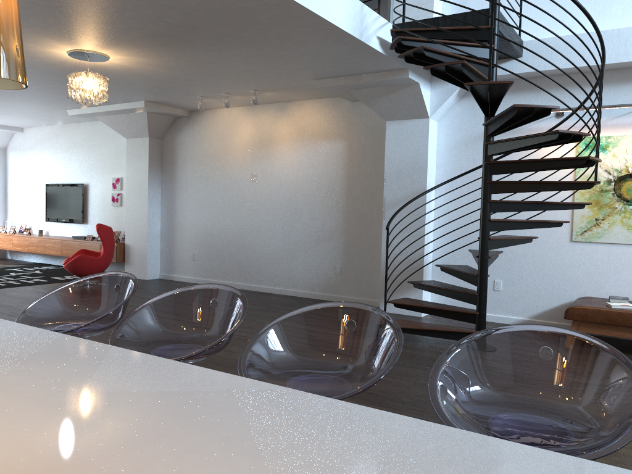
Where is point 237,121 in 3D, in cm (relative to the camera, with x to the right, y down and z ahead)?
(-128, -189, 899)

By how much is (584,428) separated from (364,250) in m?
6.40

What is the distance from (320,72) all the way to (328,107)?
58.7 inches

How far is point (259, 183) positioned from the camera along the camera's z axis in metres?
8.78

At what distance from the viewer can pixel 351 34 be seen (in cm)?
513

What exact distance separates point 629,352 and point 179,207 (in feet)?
23.7

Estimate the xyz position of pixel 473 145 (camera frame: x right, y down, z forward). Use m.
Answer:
(1.99, -1.15, 6.94)

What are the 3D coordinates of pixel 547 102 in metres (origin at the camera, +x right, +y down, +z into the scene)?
(2.74, -1.59, 6.46)

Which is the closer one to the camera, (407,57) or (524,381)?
(524,381)

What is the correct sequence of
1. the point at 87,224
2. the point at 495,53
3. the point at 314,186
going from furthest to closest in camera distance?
the point at 87,224
the point at 314,186
the point at 495,53

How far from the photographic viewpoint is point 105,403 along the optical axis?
1.31m

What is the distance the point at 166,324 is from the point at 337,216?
19.3 ft

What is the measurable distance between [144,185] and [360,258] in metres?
4.35

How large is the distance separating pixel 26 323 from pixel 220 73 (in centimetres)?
503

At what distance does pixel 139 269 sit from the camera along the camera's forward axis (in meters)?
9.92

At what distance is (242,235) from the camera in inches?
354

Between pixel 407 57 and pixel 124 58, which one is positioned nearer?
pixel 407 57

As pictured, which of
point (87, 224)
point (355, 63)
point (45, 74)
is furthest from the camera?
point (87, 224)

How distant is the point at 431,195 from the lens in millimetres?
7135

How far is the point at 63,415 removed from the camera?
1.23m

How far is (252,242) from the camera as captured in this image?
29.2ft

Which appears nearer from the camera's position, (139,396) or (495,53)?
(139,396)

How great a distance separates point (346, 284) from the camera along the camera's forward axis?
7974 mm
